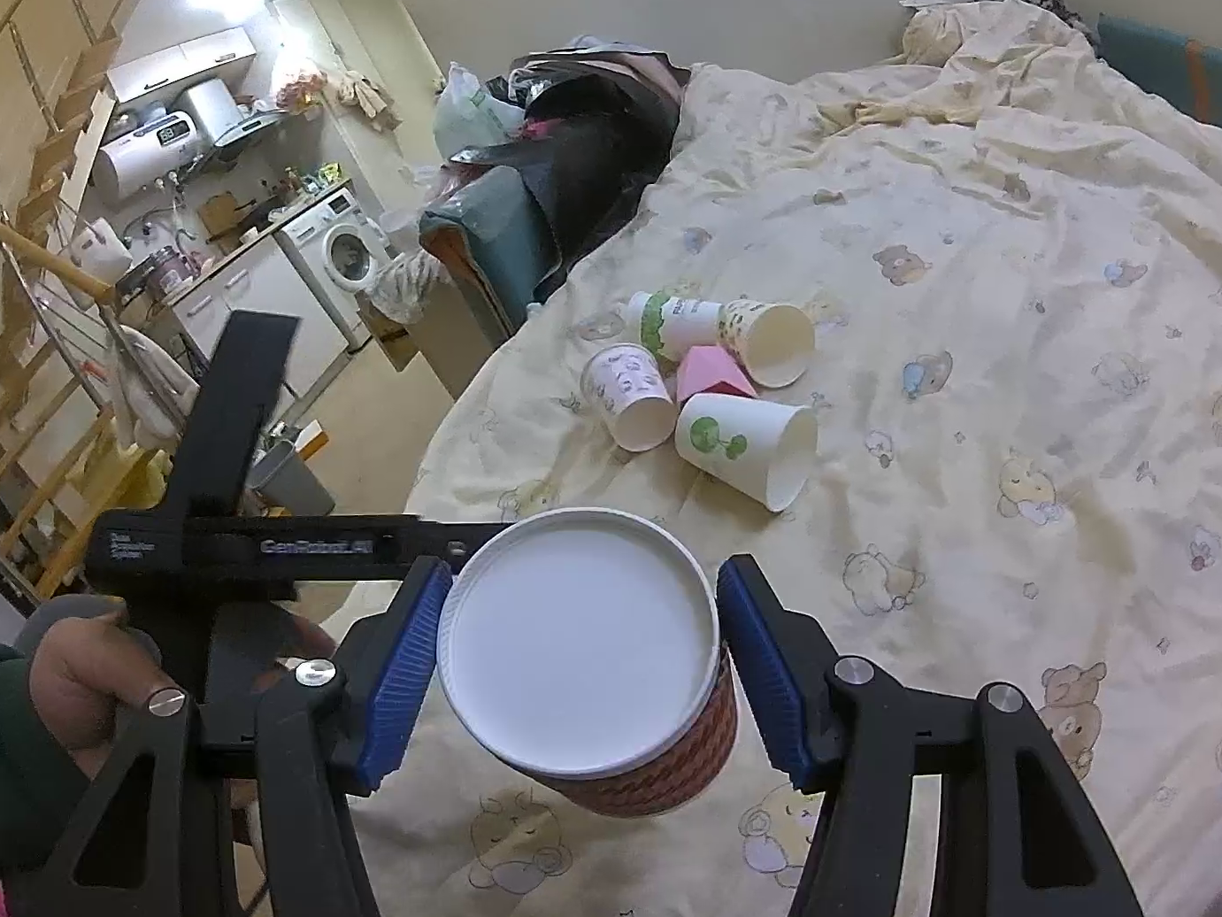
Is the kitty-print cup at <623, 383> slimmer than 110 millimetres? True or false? True.
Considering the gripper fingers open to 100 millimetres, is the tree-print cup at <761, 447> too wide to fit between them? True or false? False.
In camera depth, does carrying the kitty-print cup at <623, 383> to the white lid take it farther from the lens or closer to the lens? Closer.
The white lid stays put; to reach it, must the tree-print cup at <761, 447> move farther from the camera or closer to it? Closer.
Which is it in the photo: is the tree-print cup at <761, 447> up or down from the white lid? Up.
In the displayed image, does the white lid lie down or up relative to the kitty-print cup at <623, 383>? Down.
